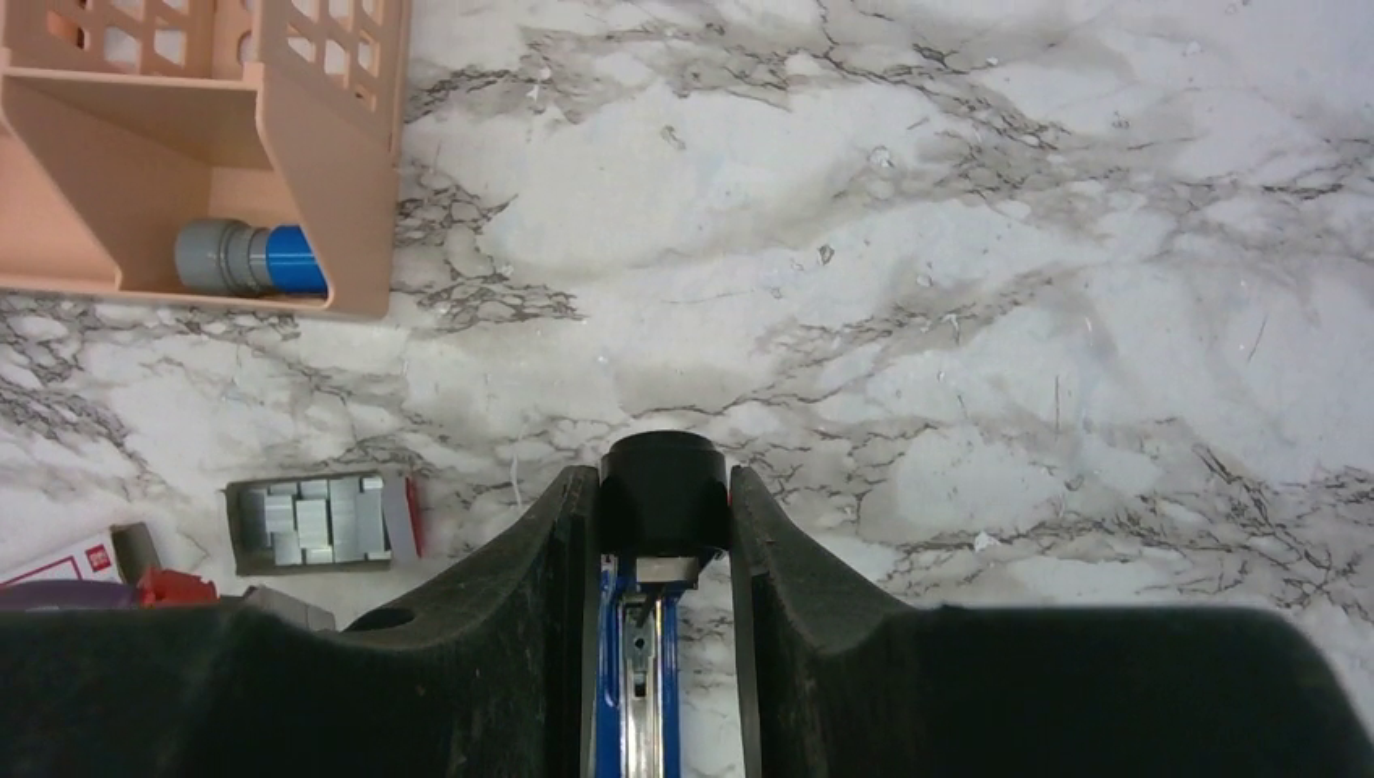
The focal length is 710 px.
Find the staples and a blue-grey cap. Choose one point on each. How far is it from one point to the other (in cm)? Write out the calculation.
Staples: at (320, 522), depth ≈ 28.8 cm
Blue-grey cap: at (251, 261), depth ≈ 26.8 cm
Gap across the image ≈ 10.5 cm
Depth gap = 28.8 - 26.8 = 2.0 cm
Straight-line distance = √(gap across the image² + depth gap²) = √(10.5² + 2.0²) = 10.7 cm
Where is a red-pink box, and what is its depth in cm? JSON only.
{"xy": [65, 564], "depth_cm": 28.8}
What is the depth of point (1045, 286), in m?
0.284
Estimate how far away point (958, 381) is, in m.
0.286
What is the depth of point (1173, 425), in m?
0.282
